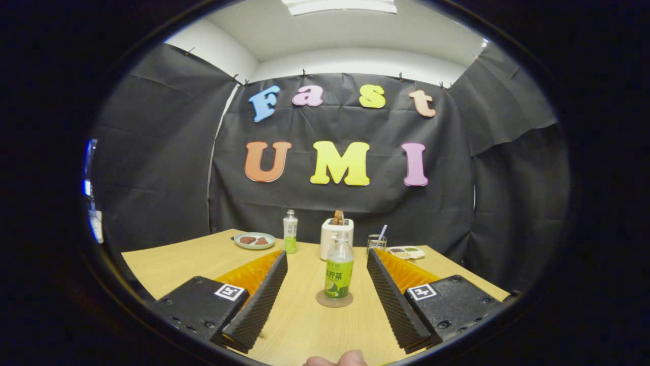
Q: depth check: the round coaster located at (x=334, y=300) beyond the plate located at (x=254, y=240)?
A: Nope
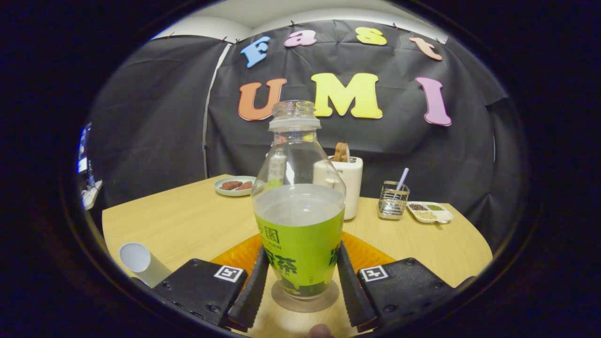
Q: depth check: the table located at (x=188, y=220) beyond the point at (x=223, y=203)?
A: Nope
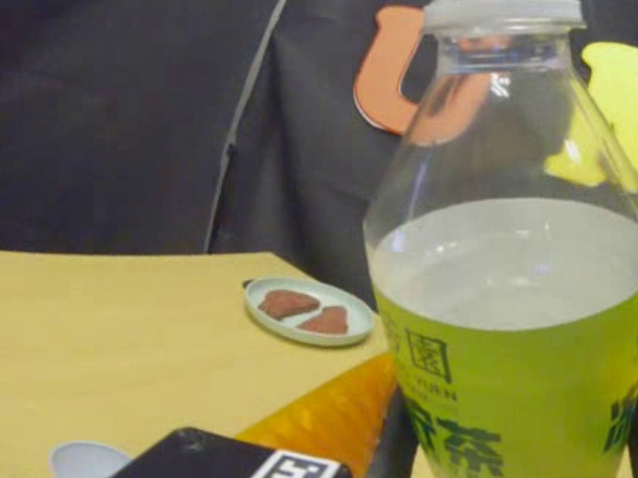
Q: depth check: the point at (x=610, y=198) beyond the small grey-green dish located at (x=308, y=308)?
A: Nope
